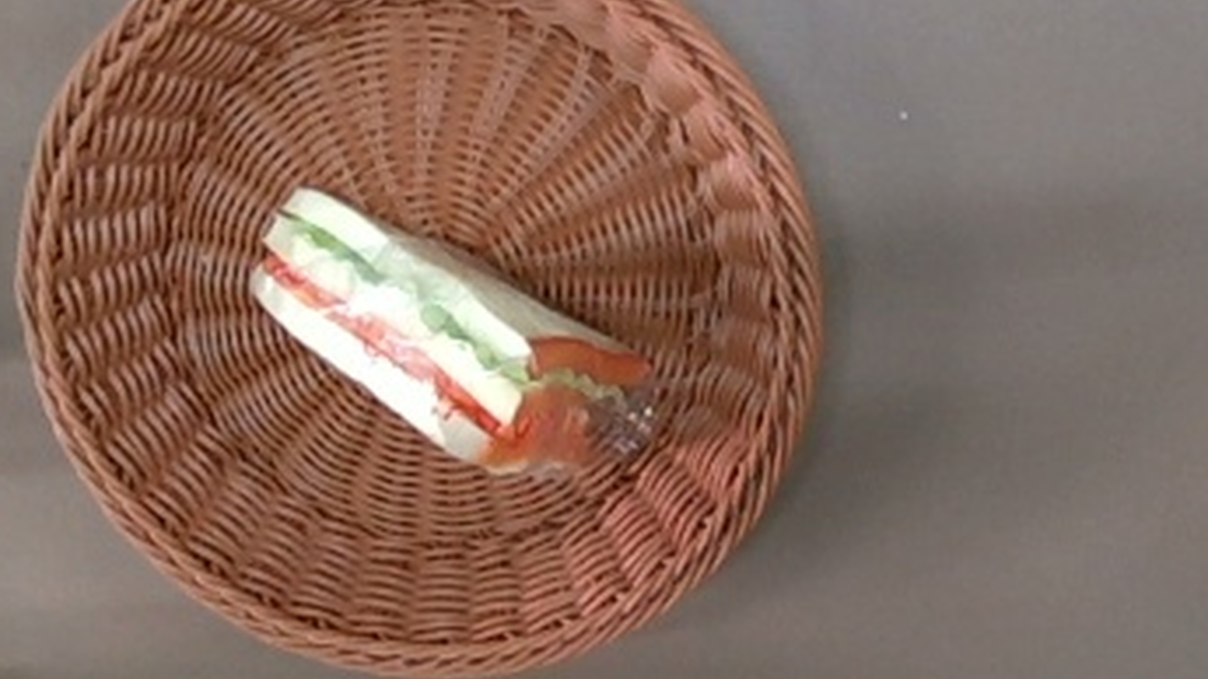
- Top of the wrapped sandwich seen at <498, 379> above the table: 0.127 m
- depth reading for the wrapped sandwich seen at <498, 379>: 0.433 m
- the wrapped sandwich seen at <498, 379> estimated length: 0.163 m
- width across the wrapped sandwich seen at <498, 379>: 0.056 m
